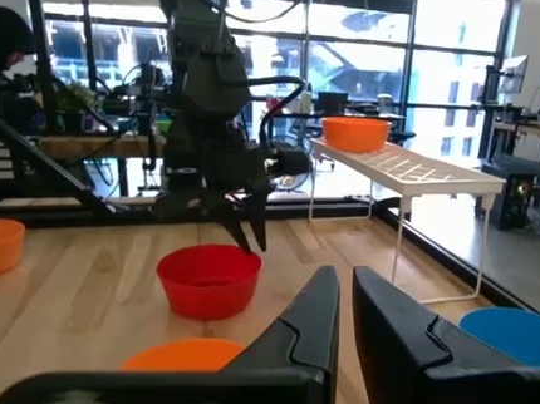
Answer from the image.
Q: Find: distance between gripper tips and the red bowl at pixel column 209, row 272. Round it.
A: 17 inches
